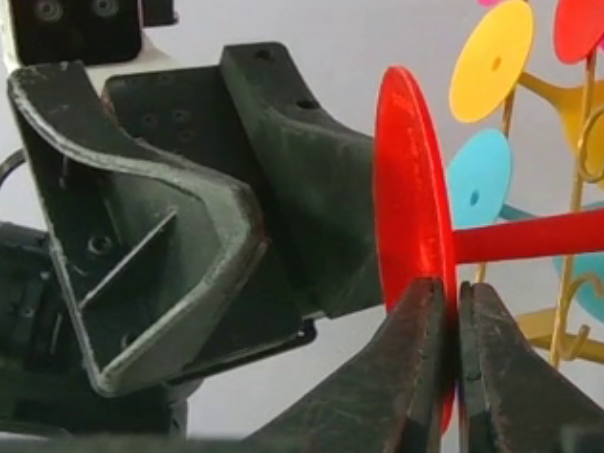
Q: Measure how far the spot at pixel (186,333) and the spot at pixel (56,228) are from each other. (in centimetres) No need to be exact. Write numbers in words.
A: six centimetres
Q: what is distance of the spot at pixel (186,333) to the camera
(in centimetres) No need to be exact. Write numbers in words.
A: twenty-one centimetres
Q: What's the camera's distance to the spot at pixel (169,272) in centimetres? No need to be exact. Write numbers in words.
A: twenty-two centimetres
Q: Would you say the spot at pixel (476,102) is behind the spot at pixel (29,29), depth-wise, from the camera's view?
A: yes
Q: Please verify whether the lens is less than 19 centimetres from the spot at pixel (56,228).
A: no
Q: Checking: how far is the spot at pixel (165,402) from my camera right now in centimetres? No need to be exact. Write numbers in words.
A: thirty-four centimetres
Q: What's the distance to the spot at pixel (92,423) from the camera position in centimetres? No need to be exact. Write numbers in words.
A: thirty-four centimetres
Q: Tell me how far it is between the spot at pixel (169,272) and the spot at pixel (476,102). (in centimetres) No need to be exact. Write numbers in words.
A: twenty-eight centimetres
